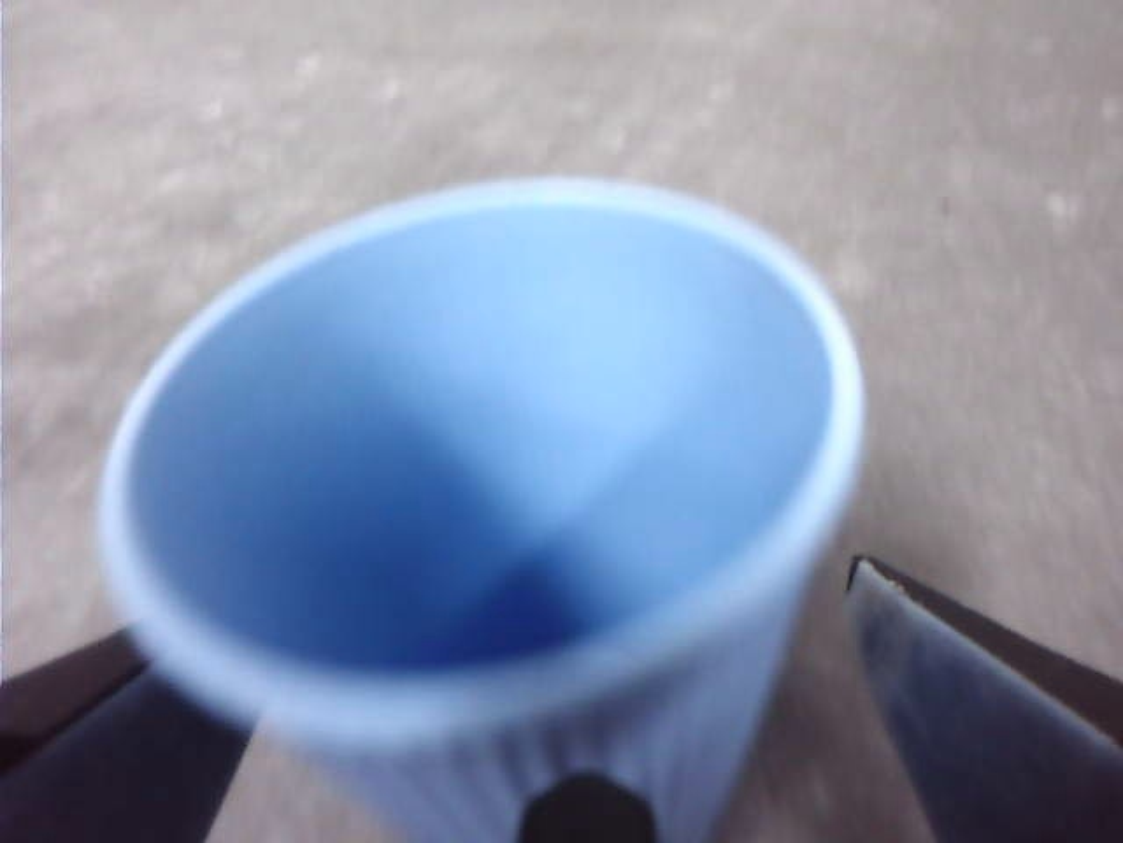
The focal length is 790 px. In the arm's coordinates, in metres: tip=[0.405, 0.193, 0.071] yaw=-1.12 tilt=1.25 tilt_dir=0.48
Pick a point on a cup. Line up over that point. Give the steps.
Cup: at (474, 499)
Spot straight below the gripper: (584, 668)
Error right in the picture ~ -0.018 m
Error up in the picture ~ 0.014 m
Picture right, in the arm's axes = (cos(yaw), sin(yaw)) = (cos(-1.12), sin(-1.12)) = (0.436, -0.900)
Picture up, in the arm's axes = (-sin(yaw), cos(yaw)) = (0.900, 0.436)
Move = error right * picture right + error up * picture up = -0.018 * (0.436, -0.900) + 0.014 * (0.900, 0.436) = (0.005, 0.022) m
Target = tip + move = (0.405, 0.193) + (0.005, 0.022) = (0.410, 0.215) m
Length of the move = sqrt(0.005**2 + 0.022**2) = 0.023 m
Lined up before the move (within 0.02 m)? 0.023 >= 0.02, so no
